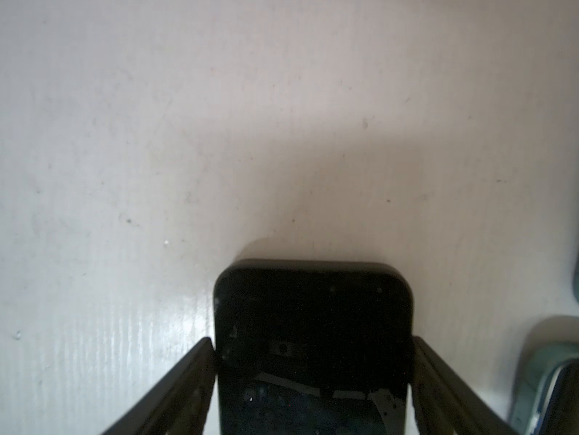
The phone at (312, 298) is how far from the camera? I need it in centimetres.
8.4 centimeters

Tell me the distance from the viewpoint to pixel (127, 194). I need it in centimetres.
10.0 centimeters

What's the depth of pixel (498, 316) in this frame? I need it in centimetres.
8.9 centimeters

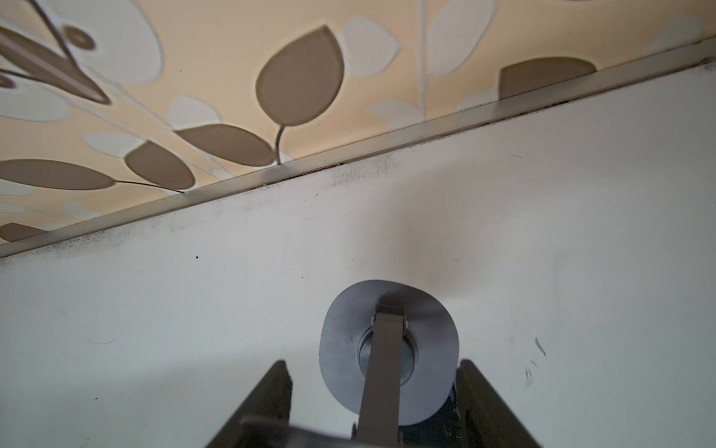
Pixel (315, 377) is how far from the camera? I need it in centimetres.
26.1 centimeters

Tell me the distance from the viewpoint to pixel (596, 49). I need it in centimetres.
24.2 centimeters

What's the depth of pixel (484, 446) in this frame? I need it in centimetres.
6.9 centimeters

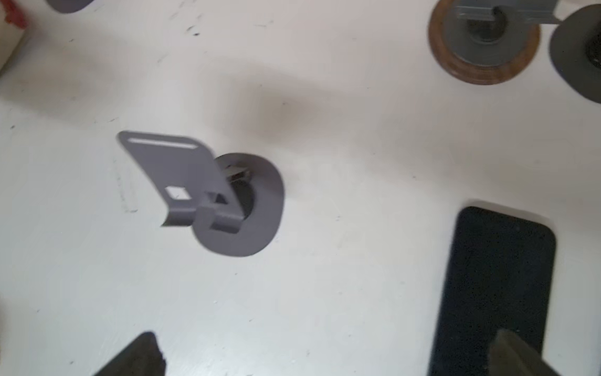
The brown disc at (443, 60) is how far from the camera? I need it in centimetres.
29.0 centimeters

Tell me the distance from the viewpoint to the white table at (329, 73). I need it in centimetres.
31.4 centimeters

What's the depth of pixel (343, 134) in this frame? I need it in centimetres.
30.3 centimeters

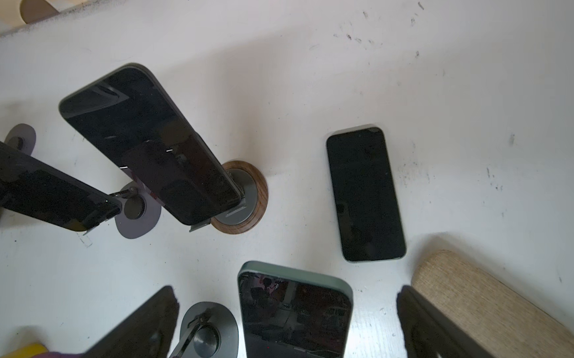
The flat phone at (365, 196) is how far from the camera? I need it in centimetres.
26.4 centimeters

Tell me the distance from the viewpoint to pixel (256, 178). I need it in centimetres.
29.5 centimeters

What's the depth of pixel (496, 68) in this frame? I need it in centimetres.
26.0 centimeters

